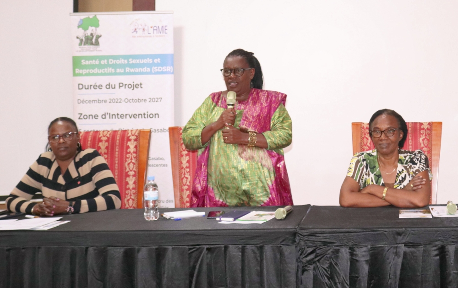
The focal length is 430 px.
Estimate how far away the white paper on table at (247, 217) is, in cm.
184.3
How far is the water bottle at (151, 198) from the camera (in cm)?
208.2
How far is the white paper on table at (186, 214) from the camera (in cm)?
202.0
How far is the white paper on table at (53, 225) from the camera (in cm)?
187.7
